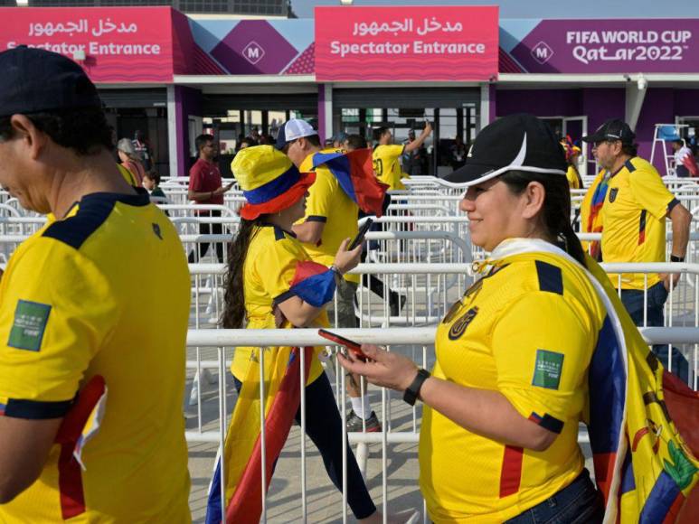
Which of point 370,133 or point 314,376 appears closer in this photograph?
point 314,376

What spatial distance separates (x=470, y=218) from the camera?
213 centimetres

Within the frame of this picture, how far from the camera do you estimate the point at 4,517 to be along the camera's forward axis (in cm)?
173

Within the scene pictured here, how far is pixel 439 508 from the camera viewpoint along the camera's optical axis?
2145mm

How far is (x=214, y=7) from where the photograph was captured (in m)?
58.8

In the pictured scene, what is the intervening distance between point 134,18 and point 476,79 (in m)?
9.64

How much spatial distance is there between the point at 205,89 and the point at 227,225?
51.6ft

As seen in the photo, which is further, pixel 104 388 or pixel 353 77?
pixel 353 77

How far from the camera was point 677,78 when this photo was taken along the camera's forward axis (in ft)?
75.5

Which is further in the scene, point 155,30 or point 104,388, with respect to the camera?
point 155,30

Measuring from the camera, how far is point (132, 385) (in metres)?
1.67

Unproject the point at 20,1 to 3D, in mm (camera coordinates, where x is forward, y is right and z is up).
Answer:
(26500, -10796, 8556)

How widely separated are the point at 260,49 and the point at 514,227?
2309 centimetres

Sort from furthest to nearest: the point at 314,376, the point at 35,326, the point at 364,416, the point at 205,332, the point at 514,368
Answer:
the point at 364,416
the point at 314,376
the point at 205,332
the point at 514,368
the point at 35,326

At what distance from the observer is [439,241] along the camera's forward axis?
31.6 ft

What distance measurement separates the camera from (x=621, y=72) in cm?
2341

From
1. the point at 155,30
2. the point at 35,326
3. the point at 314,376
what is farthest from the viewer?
the point at 155,30

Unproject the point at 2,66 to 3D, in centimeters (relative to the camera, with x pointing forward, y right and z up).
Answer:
(159, -68, 39)

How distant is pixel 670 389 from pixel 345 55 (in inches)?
847

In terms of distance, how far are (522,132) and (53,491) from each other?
4.44ft

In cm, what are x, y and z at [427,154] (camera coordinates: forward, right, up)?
(2527, 243, 335)

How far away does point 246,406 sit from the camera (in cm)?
324

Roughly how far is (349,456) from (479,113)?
68.8 feet
